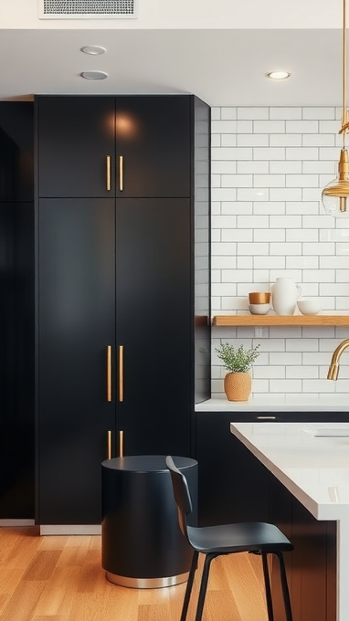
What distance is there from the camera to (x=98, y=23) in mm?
4003

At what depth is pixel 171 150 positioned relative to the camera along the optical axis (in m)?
5.00

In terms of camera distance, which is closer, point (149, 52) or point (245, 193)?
point (149, 52)

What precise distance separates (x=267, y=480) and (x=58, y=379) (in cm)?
145

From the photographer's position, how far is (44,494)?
4936 mm

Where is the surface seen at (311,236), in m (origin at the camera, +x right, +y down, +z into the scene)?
(0.94, -0.50, 5.40)

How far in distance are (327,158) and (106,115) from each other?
1512 mm

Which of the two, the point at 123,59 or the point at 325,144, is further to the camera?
the point at 325,144

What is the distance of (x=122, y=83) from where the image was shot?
4.83 metres

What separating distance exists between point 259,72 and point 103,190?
1.17 meters

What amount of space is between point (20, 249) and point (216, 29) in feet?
6.61

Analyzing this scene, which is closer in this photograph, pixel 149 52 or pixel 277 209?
pixel 149 52

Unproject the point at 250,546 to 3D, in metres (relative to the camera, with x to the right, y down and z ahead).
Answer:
(0.23, 0.72, 2.36)

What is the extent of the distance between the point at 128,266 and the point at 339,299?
1475 mm

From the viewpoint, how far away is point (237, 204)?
5419mm

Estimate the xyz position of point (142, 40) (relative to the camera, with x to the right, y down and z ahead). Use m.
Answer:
(-0.16, -1.36, 4.13)

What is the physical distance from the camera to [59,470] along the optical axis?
16.2 feet

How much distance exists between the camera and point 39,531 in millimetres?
5055

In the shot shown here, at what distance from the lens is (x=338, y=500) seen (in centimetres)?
184

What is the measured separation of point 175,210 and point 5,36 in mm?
1419

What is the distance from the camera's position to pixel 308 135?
17.7ft
